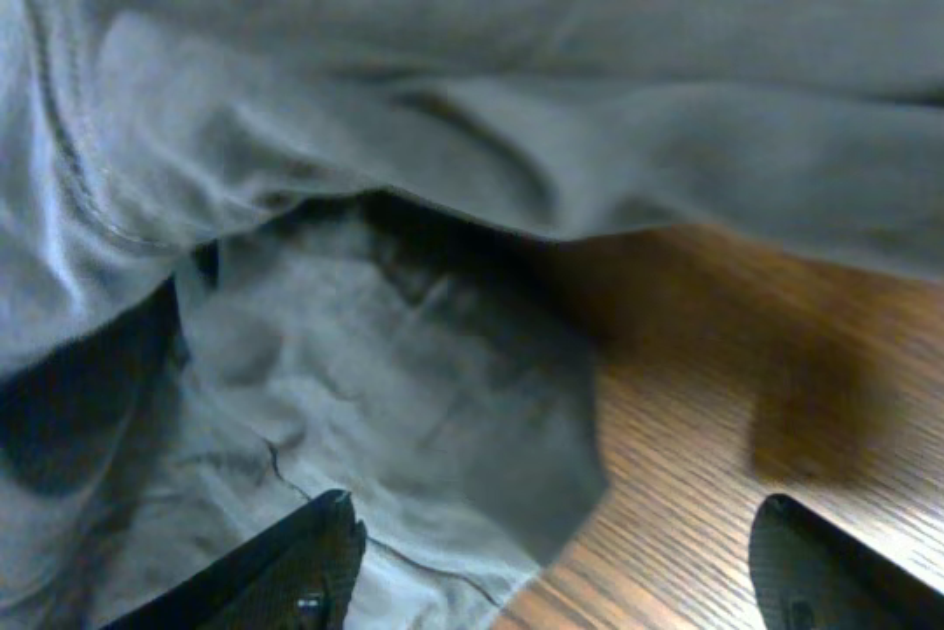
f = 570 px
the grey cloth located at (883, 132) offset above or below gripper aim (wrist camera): 6.0 cm up
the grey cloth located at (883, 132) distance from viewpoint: 8.7 cm
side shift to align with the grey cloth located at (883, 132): 5.1 cm to the right
